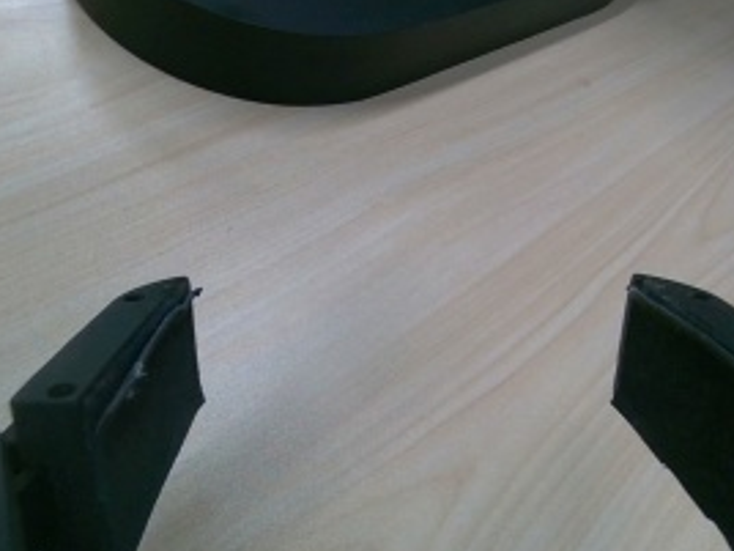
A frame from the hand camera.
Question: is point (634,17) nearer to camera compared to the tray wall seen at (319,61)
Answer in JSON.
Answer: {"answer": false}

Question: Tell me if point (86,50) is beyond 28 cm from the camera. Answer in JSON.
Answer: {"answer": false}

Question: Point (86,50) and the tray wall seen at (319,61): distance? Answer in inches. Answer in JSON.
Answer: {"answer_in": 2.9}

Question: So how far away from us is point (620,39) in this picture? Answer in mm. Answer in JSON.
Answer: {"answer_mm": 285}

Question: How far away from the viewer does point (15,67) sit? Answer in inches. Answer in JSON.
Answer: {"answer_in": 6.9}

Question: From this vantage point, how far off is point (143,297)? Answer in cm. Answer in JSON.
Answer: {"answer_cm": 9.0}

